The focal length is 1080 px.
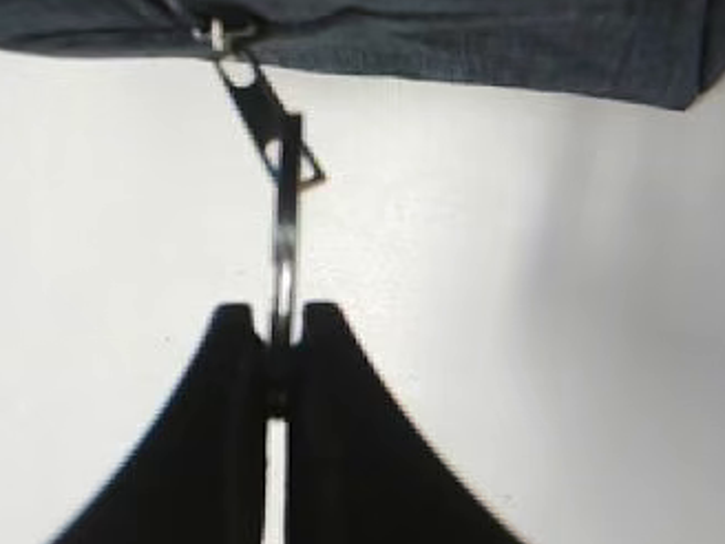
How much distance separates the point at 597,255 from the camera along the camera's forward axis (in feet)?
0.644

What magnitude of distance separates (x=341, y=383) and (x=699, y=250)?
0.111 metres

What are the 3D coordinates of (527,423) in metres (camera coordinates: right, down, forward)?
(0.030, 0.027, 0.205)

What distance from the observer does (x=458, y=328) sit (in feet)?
0.673

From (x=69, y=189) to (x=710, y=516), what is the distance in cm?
13.6

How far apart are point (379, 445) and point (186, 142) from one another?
0.134 m

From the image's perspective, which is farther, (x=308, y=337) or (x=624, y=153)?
(x=624, y=153)

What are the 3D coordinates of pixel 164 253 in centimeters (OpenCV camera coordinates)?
(-4.0, -0.4, 21.8)

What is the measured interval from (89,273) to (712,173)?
122 mm

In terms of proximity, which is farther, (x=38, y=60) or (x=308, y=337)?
(x=38, y=60)

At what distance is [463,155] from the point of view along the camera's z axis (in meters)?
0.199

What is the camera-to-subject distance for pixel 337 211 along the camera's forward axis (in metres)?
0.207

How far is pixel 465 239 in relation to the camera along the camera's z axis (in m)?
0.202

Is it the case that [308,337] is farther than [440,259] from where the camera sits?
No

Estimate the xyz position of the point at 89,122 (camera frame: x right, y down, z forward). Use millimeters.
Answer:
(-56, -30, 218)

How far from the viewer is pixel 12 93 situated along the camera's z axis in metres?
0.222

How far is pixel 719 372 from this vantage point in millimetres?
194

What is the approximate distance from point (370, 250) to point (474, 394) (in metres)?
0.033

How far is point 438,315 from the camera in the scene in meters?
0.206

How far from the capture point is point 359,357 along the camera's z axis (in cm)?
10.5
